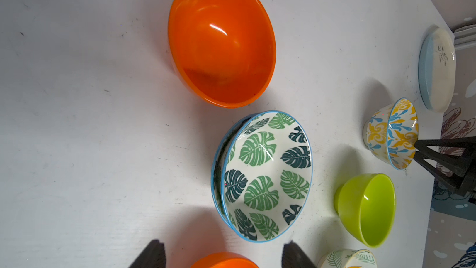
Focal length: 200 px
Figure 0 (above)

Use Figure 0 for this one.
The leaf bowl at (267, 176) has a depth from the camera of 25 cm.
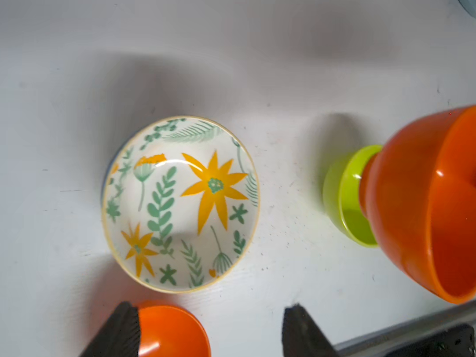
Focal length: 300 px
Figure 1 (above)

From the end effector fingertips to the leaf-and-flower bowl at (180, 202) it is 17 cm.
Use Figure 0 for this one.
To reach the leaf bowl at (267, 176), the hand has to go right.
